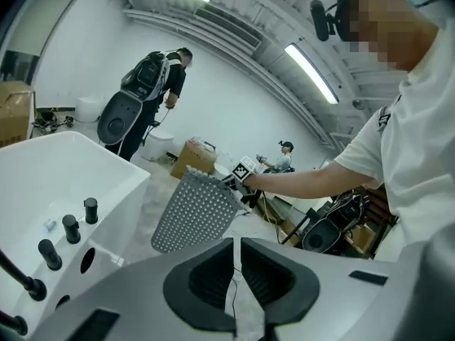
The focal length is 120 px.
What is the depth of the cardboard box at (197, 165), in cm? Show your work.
Physical span ≈ 60.6 cm
Edges: (178, 156), (211, 172)
Span in pixels = √((211 - 178)² + (172 - 156)²) = 37 px
Depth = focal length · physical span / span in pixels = 120 · 60.6 / 37 = 196.5 cm
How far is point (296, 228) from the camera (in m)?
1.906
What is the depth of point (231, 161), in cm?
267.5
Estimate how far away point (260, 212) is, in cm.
277.0
